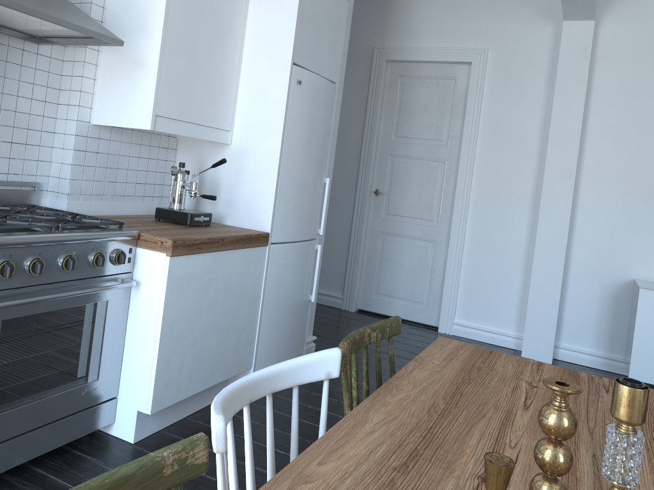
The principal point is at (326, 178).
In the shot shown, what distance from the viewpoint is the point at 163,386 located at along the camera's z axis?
2393mm

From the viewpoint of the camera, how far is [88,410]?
2.27 m

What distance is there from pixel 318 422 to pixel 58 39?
85.9 inches

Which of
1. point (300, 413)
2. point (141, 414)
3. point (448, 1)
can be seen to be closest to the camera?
point (141, 414)

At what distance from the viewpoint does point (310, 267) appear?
3509 mm

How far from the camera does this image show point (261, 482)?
86.4 inches

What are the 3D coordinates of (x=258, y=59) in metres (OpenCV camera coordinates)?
(-0.38, -0.66, 3.13)

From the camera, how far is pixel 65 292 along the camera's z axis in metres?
2.04

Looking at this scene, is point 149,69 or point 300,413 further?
point 300,413

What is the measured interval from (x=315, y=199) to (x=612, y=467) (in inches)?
111

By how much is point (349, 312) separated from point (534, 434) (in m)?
3.98

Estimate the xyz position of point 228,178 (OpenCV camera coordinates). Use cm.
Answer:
(-55, 1, 317)

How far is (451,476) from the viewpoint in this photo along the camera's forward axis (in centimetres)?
101

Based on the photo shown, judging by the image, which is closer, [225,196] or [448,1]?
[225,196]

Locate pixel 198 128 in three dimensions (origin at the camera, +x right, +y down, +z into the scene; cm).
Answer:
(-66, -26, 291)

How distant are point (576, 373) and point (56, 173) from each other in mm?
2383

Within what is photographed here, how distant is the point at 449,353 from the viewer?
1764mm

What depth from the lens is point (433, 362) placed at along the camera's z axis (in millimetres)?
1651

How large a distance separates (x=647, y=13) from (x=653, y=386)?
9.16ft

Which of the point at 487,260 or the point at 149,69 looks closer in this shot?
the point at 149,69

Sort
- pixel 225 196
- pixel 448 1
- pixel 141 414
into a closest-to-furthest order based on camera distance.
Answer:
1. pixel 141 414
2. pixel 225 196
3. pixel 448 1

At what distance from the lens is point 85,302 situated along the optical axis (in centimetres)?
219

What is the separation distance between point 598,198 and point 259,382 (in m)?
4.00
